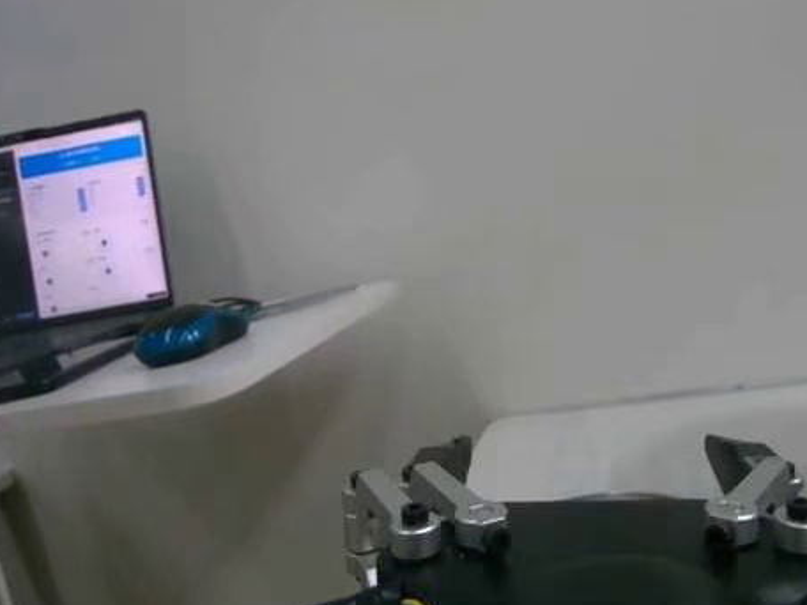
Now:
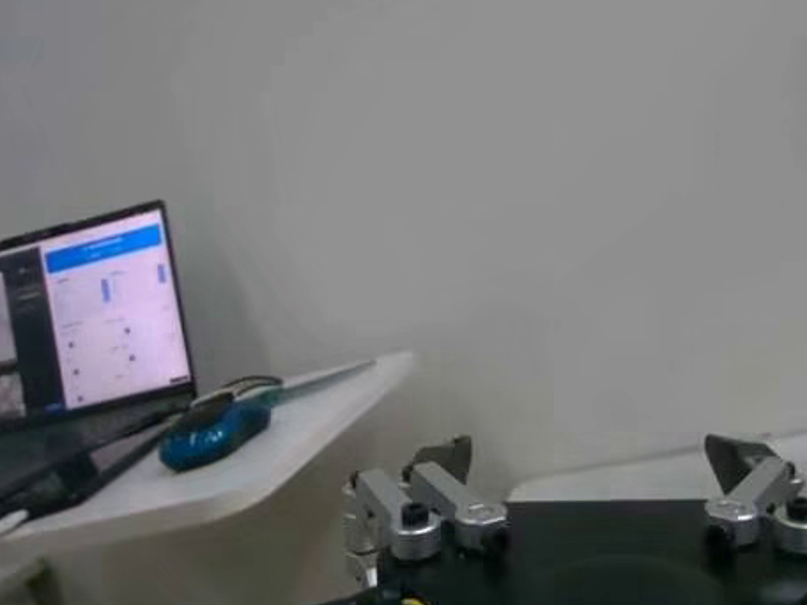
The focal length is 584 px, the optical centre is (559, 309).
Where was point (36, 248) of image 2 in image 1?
[9, 152]
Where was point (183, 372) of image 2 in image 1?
[160, 288]
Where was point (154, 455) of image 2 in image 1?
[128, 356]
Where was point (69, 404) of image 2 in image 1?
[42, 313]
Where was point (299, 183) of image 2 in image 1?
[287, 103]
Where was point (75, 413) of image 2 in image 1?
[47, 322]
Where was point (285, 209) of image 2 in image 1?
[272, 129]
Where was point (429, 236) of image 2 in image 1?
[417, 166]
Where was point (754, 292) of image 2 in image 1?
[739, 243]
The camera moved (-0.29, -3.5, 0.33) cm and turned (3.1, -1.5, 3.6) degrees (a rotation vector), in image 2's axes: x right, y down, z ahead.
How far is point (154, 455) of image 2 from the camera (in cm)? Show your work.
Same point in image 1: (128, 356)
Lens distortion: small
With the camera's turn undone = (128, 356) rotated by (-3.1, 1.5, -3.6) degrees = (153, 413)
Parallax in y = 413 - 455 = -42 px
Pixels from centre = 413 - 309 = 104 px
Depth = (focal length · move down - pixels from centre · move ahead) / parallax = (584 · (-3.5) - 104 · 0.33) / (-42) = (-2044 - 34.32) / (-42) = -2078.32 / (-42) = 49.5 cm
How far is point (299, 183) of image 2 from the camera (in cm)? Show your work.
Same point in image 1: (287, 103)
Lens distortion: small
With the camera's turn undone = (287, 103) rotated by (-3.1, 1.5, -3.6) degrees = (299, 156)
Parallax in y = 156 - 183 = -27 px
Pixels from centre = 156 - 309 = -153 px
Depth = (focal length · move down - pixels from centre · move ahead) / parallax = (584 · (-3.5) - (-153) · 0.33) / (-27) = (-2044 - (-50.49)) / (-27) = -1993.51 / (-27) = 73.8 cm
